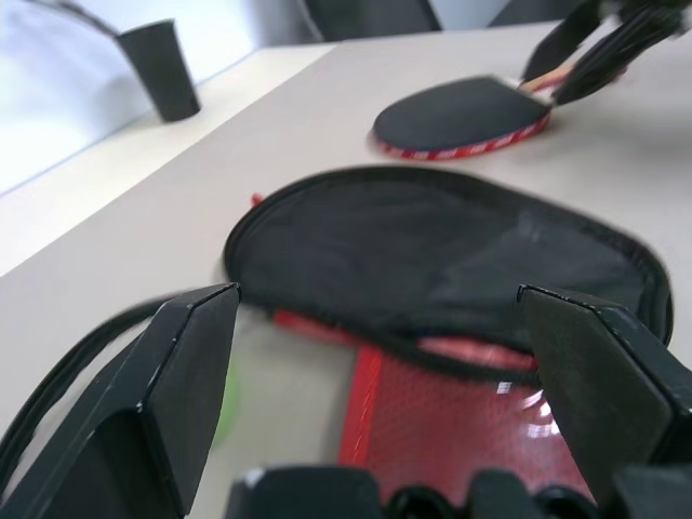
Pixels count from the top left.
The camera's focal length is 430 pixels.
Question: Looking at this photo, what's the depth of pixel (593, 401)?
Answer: ~7.5 cm

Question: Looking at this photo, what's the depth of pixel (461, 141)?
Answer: ~37.5 cm

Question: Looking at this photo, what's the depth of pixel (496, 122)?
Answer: ~38.2 cm

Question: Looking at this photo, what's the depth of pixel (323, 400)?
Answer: ~21.4 cm

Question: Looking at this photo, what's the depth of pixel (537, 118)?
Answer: ~36.8 cm

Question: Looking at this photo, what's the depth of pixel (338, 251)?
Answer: ~29.7 cm

